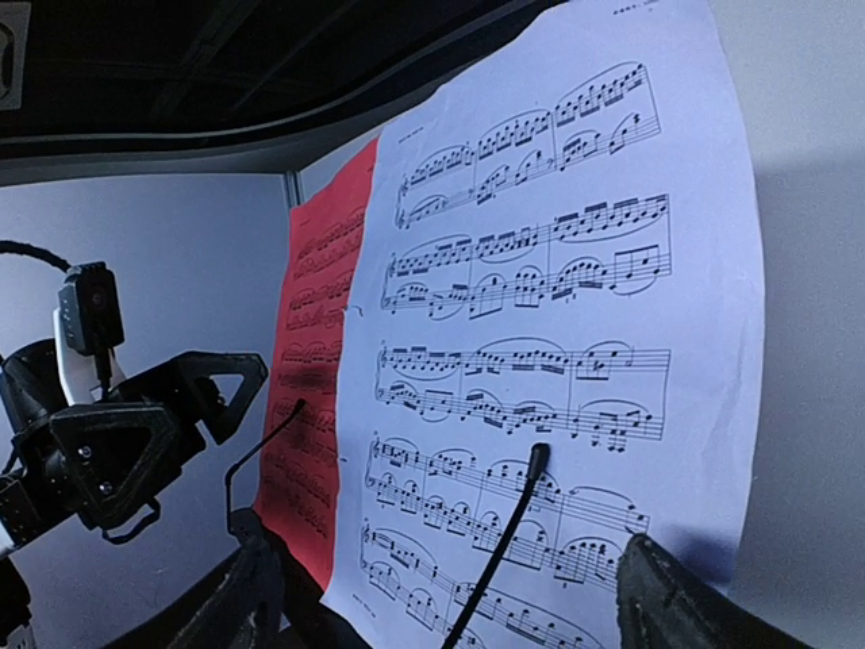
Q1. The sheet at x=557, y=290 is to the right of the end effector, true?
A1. Yes

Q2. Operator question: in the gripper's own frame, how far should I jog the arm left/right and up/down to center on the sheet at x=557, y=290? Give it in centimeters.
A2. Right by 3.8 centimeters / up by 3.5 centimeters

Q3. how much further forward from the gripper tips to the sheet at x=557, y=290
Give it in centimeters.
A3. 8.2 centimeters

